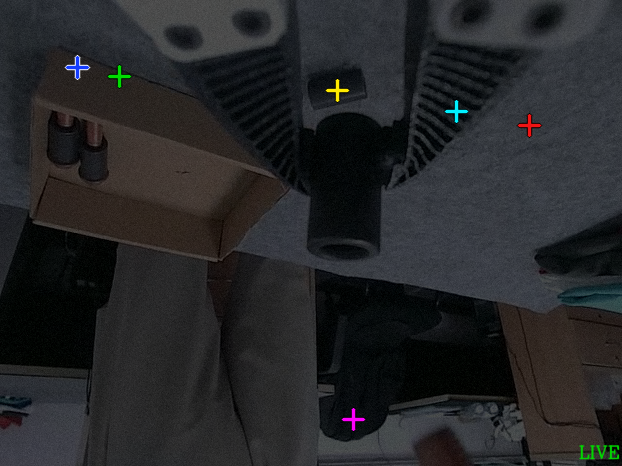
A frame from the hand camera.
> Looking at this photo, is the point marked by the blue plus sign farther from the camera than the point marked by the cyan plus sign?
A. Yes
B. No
A
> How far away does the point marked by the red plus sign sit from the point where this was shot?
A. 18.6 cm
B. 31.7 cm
B
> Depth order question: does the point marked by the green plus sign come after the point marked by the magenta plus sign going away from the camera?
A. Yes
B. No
B
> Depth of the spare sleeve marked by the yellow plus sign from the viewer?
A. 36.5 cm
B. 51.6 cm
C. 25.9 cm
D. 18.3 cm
C
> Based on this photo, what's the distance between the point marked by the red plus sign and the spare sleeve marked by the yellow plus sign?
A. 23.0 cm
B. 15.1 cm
B
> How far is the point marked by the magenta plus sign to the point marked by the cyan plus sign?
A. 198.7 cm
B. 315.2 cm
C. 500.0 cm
A
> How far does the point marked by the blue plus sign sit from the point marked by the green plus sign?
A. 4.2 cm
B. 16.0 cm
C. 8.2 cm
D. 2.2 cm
D
